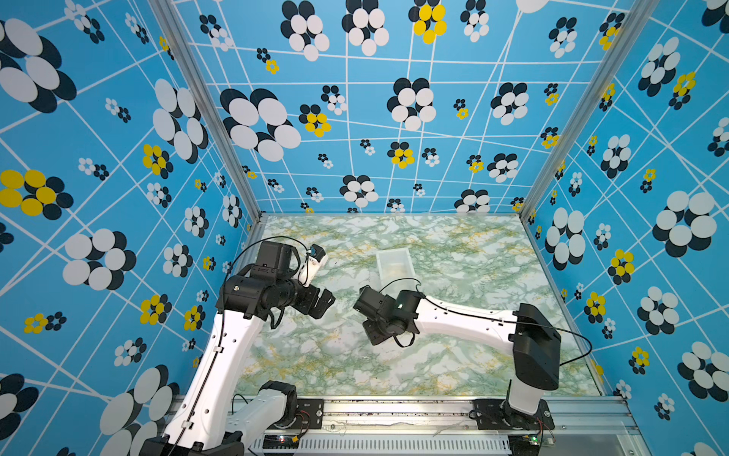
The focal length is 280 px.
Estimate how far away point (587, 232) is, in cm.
91.7
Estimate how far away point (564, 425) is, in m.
0.729
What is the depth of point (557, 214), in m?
1.050
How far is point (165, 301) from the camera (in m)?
0.744
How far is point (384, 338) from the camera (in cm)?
71.5
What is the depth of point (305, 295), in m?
0.618
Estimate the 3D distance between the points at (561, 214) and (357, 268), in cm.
77.4
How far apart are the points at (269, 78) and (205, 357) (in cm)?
79.0
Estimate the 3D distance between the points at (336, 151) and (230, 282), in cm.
71.2
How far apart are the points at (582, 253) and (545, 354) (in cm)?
64.7
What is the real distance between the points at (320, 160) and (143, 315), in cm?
72.0
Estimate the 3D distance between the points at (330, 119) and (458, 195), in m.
0.607
